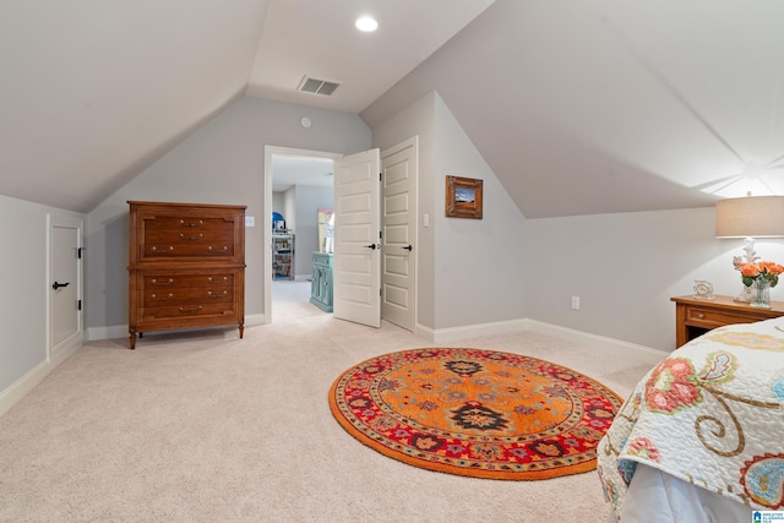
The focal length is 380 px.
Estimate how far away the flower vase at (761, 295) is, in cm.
227.0
